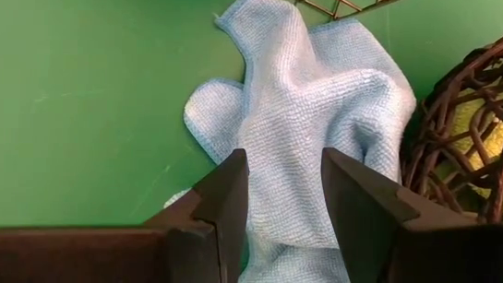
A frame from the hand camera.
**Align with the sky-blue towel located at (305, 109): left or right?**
Looks like right.

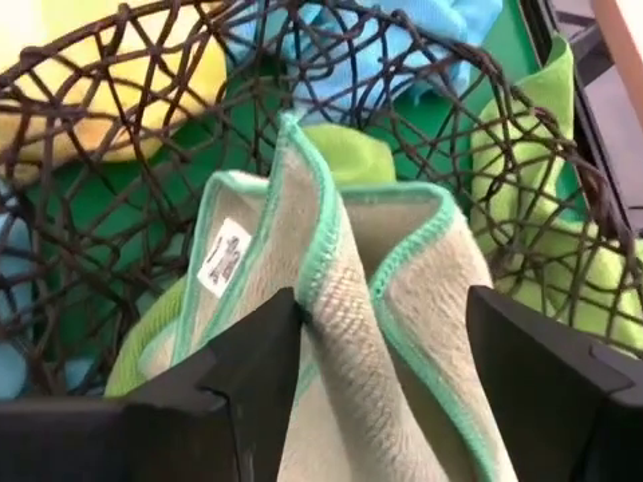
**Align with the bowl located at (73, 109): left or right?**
Looks like left.

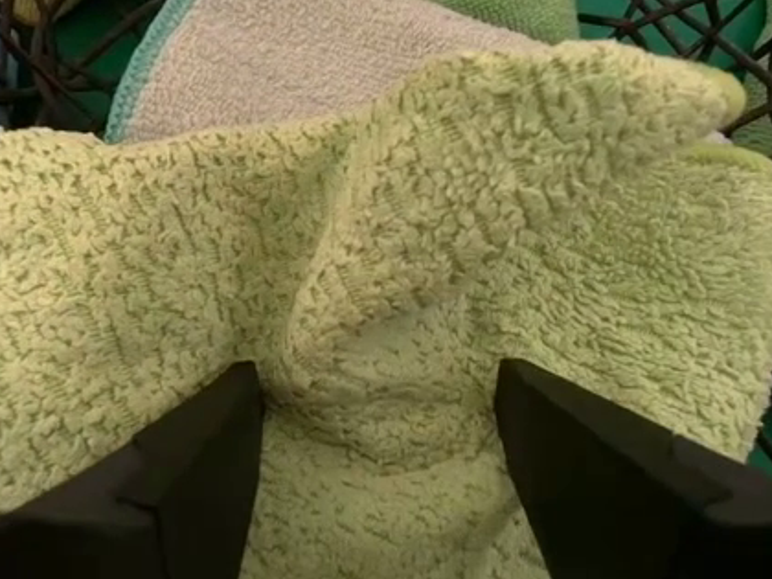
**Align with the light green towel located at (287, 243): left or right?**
Looks like left.

